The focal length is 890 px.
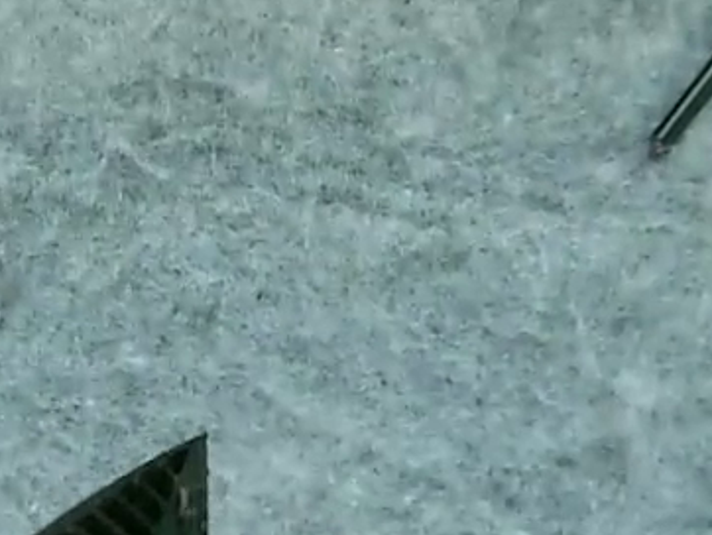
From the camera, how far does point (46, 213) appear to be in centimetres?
14.7

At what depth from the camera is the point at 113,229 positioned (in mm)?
147

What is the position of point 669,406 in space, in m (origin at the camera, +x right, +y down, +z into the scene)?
(0.050, 0.022, 0.148)

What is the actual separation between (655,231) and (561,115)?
2.4 cm

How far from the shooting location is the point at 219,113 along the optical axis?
0.489 feet

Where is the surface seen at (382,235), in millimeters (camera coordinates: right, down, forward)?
(4, -5, 148)

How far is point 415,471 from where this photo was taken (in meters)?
0.146

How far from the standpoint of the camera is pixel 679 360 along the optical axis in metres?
0.149

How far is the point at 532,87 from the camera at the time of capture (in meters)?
0.151

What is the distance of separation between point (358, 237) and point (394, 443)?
0.035m

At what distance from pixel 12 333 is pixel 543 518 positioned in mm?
94

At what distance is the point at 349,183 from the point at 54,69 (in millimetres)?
53

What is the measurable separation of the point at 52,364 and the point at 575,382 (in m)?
0.087

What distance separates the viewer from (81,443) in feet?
0.476

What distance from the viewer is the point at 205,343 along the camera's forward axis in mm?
147

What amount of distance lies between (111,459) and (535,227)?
0.080 m

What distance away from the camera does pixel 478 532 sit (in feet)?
0.481

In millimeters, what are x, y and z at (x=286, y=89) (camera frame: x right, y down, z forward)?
(-12, -29, 149)
